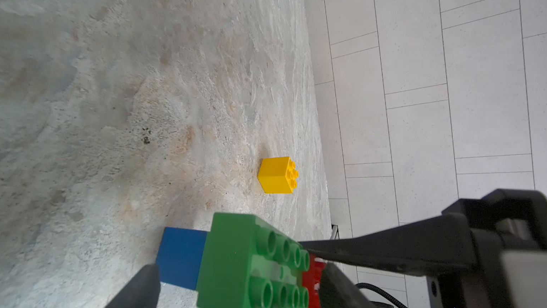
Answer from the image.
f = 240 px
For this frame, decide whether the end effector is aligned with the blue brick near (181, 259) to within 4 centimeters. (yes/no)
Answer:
no
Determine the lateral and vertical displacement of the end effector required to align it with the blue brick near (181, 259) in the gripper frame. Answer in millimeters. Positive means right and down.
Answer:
(-35, 41)
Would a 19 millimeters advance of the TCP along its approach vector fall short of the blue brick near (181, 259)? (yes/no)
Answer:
yes
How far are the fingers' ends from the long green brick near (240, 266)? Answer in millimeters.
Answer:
19
